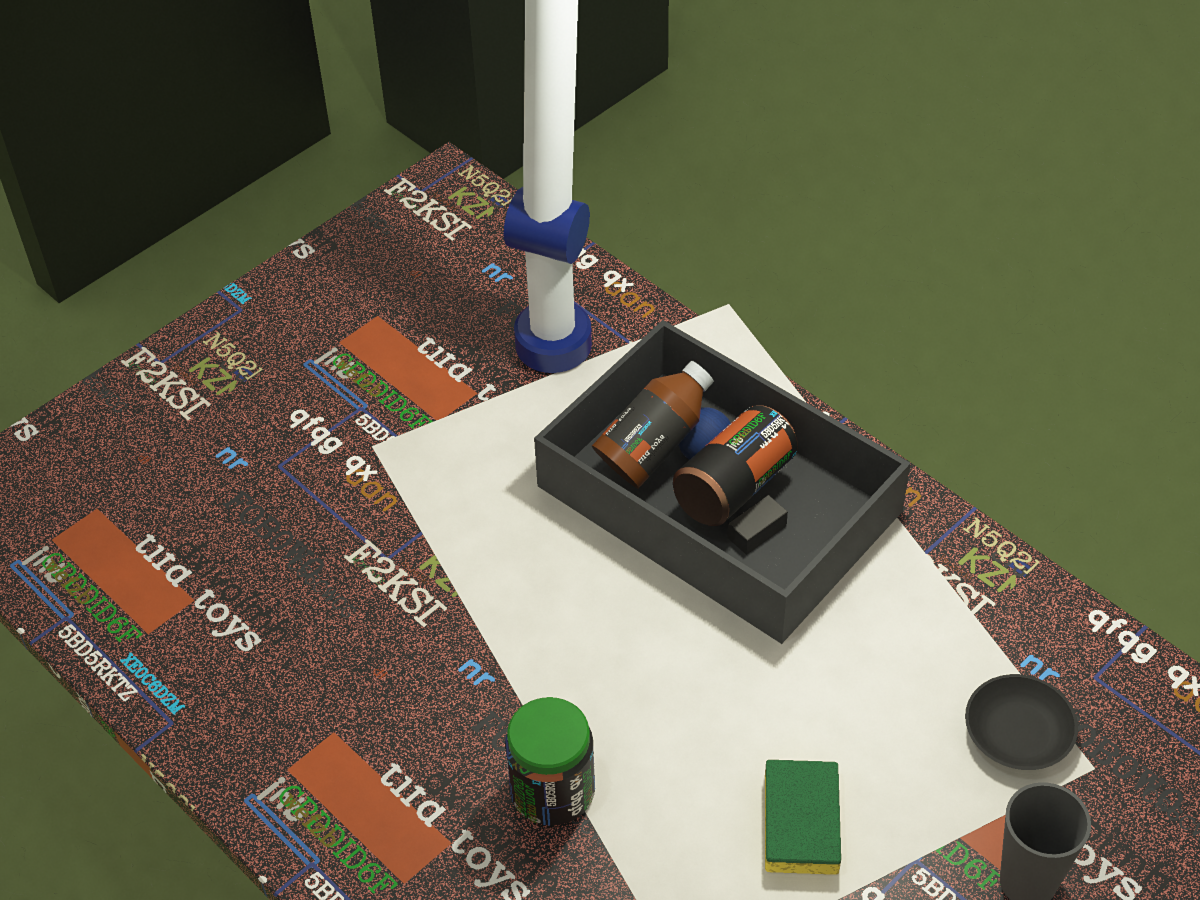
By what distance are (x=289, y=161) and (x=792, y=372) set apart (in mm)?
1014

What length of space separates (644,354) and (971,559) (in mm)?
384

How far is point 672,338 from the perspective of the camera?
6.427 ft

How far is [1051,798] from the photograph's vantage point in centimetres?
158.6

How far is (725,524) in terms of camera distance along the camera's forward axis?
1.883 m

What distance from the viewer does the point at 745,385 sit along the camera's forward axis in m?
1.925

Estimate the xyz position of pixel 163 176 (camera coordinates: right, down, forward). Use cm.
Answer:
(-73.7, -46.2, 326.4)

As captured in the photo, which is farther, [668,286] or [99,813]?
[668,286]

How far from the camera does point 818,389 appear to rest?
3.102 metres

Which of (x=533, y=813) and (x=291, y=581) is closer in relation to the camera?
(x=533, y=813)

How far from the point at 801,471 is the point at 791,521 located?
64mm

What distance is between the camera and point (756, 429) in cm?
185.0

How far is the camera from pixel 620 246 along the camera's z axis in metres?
3.318

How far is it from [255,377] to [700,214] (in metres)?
1.483

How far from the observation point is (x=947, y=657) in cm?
178.4

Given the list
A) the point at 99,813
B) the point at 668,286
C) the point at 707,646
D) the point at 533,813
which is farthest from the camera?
the point at 668,286

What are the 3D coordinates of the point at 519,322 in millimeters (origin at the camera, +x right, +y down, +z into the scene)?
(-84, -133, 2017)
